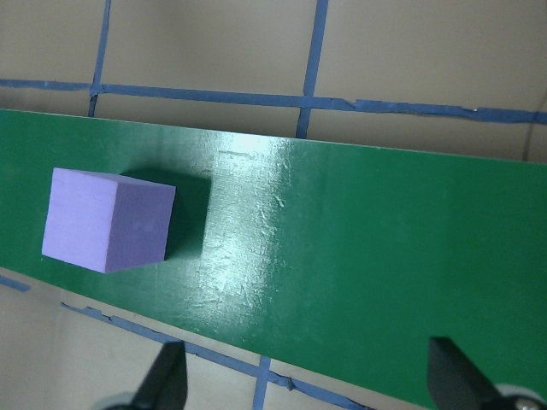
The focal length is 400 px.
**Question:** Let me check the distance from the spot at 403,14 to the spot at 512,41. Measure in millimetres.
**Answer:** 81

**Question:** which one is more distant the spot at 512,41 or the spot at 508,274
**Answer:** spot at 512,41

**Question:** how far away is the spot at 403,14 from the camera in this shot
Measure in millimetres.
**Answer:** 309

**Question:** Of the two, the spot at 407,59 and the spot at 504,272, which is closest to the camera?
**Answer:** spot at 504,272

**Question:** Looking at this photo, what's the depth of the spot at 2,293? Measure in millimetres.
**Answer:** 482

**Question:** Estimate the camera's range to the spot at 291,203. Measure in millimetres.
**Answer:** 268

